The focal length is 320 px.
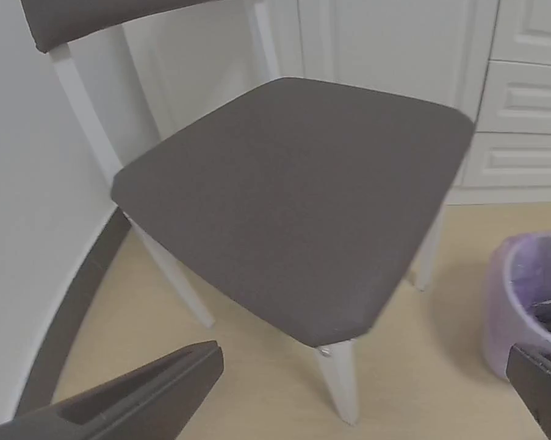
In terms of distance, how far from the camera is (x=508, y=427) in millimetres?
415

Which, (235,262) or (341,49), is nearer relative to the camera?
(235,262)

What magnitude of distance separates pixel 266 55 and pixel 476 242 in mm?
682

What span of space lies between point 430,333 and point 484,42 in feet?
2.069

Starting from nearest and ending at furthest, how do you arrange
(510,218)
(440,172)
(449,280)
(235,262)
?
1. (235,262)
2. (440,172)
3. (449,280)
4. (510,218)

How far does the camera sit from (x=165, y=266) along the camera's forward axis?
0.570 m

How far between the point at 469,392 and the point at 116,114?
1163 millimetres

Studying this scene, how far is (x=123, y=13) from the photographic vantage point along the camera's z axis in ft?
1.100

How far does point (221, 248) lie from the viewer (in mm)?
280

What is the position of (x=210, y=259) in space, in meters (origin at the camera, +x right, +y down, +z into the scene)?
(-0.057, 0.034, 0.279)

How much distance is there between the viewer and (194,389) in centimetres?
8.8

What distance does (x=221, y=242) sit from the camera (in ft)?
0.935

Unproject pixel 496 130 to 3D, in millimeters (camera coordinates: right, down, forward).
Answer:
(525, -217, 619)

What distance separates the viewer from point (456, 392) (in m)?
0.493

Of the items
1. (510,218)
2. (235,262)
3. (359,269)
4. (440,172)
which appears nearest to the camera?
(359,269)

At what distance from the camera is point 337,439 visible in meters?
0.500

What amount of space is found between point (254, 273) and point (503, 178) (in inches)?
31.77

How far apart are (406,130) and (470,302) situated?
47.5 cm

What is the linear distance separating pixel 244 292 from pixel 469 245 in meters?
0.700

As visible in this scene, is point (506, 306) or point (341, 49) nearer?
point (506, 306)

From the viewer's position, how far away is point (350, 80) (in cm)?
62.6

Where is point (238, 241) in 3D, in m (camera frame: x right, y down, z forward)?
(-0.032, 0.019, 0.280)

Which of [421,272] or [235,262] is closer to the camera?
[235,262]
